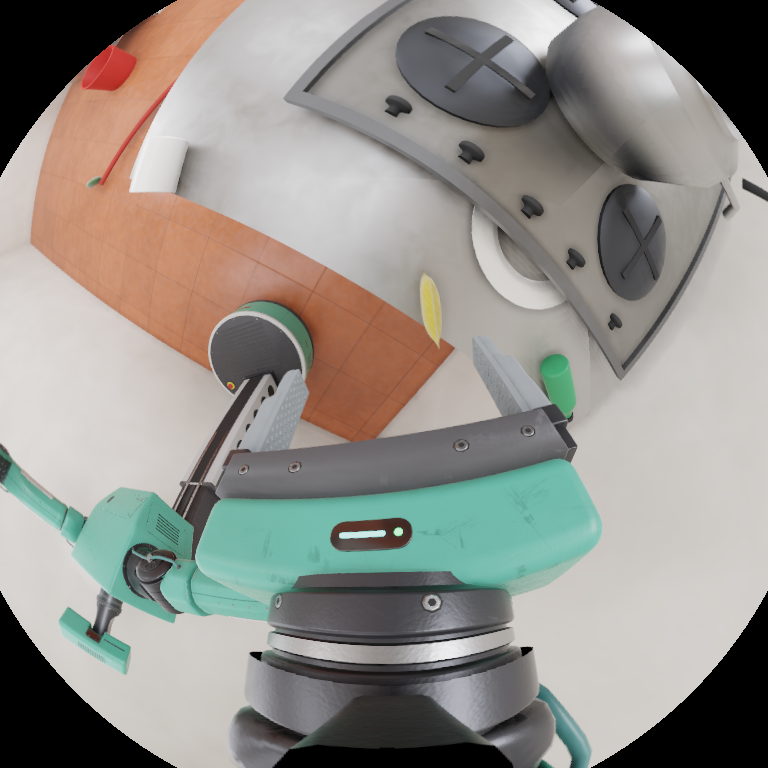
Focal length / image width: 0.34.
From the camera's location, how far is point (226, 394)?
5.012ft

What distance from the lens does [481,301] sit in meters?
0.41

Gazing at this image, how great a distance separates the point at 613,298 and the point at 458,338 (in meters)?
0.34

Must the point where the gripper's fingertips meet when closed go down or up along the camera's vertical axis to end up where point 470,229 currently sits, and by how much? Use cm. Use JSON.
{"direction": "up", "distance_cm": 22.7}

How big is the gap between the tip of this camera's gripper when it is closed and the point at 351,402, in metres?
1.58

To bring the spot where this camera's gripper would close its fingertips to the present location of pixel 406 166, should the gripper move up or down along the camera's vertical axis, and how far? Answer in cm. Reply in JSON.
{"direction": "up", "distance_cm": 30.5}

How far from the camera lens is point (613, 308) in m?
0.37

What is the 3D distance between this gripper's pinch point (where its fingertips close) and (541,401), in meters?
0.10

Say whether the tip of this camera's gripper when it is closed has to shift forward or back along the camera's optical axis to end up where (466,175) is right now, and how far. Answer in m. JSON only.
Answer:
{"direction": "forward", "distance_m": 0.106}

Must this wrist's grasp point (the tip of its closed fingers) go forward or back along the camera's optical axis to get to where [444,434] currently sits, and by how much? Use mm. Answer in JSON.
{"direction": "back", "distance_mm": 89}

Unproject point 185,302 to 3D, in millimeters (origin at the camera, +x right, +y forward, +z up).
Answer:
(-1258, 1279, 517)

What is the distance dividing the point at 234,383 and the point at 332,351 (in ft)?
1.97

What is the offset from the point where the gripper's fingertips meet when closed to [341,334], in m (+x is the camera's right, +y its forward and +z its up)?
(-0.241, 1.289, 0.268)

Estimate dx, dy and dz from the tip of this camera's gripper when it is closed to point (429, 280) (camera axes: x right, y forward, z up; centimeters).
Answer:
(6.0, 16.8, 12.8)

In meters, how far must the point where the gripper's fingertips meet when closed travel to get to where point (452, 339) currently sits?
0.32

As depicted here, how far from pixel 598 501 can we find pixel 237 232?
1838 mm

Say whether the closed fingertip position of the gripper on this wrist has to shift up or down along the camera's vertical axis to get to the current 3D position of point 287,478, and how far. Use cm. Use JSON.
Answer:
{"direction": "down", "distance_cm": 4.0}

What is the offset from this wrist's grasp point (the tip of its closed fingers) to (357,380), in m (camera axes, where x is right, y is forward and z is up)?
(-0.166, 1.463, 0.010)

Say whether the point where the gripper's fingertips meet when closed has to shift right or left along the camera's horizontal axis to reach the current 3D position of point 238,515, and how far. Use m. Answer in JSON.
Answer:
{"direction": "left", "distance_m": 0.043}

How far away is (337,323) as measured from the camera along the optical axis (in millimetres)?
1416
